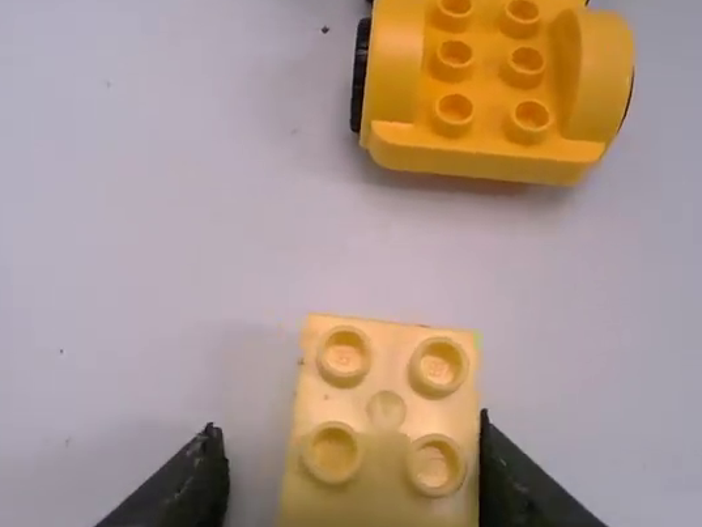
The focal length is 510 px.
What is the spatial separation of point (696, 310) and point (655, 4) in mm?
103

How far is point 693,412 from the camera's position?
0.109 m

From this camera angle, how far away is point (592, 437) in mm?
106

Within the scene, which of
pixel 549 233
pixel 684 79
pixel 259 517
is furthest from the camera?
pixel 684 79

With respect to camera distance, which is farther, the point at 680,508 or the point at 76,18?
the point at 76,18

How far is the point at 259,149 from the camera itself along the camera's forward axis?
0.132m

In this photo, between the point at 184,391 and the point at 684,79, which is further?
the point at 684,79

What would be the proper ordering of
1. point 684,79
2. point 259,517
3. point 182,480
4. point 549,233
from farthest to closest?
point 684,79 → point 549,233 → point 259,517 → point 182,480

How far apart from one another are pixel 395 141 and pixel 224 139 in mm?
49

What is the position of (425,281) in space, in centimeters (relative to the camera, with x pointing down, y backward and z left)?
(0.4, -11.9, -1.7)

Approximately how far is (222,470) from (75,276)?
66 mm

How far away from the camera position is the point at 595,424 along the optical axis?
4.21 inches

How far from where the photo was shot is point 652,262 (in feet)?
0.406

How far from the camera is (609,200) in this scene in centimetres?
13.1

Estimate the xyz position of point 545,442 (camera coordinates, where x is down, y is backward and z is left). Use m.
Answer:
(0.037, -0.105, -0.040)

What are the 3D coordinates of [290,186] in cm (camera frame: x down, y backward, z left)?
(-1.9, -12.8, 1.5)

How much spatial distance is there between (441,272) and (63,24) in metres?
0.132

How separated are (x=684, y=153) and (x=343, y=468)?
0.123m

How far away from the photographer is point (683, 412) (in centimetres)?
10.9

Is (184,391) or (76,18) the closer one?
(184,391)

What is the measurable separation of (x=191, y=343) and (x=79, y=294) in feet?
0.095

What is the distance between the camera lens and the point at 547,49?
12.1cm

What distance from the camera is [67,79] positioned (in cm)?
14.0
